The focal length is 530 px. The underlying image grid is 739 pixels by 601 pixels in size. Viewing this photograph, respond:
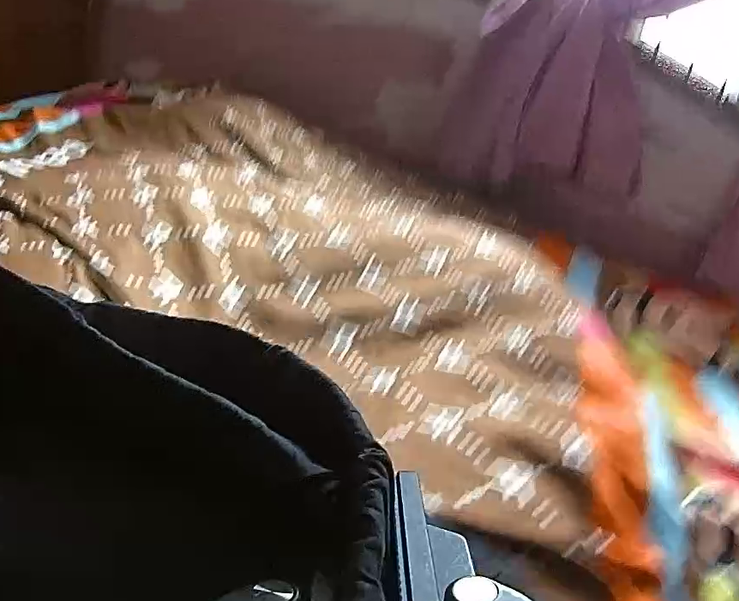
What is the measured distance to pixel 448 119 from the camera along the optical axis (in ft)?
3.534

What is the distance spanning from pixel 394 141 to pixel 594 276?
1.781ft

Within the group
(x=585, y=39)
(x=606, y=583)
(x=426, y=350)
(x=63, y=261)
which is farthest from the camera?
(x=585, y=39)

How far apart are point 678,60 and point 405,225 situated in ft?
3.042

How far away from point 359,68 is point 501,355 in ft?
2.972

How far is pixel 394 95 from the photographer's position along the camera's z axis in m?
1.150

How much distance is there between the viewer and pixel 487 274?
0.558m

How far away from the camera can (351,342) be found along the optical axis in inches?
18.53

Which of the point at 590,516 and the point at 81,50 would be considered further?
the point at 81,50

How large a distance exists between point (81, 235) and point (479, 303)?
0.389 meters

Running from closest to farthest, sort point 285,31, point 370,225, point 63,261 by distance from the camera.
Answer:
point 63,261, point 370,225, point 285,31

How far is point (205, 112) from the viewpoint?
862mm

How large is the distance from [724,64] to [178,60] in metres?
1.370

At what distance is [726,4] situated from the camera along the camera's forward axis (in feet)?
3.033

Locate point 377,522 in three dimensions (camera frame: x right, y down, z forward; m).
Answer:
(0.002, 0.042, 0.094)

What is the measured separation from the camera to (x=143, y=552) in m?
0.123

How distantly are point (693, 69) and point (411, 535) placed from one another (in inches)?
51.95

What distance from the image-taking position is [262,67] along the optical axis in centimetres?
117.9

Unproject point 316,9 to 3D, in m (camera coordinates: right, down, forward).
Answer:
(-0.120, -0.687, 1.103)

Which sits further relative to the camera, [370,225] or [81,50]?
[81,50]

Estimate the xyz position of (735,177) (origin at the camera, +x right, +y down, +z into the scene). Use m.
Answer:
(0.865, -0.317, 1.017)

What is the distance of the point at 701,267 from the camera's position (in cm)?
106.9

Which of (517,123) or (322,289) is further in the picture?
(517,123)
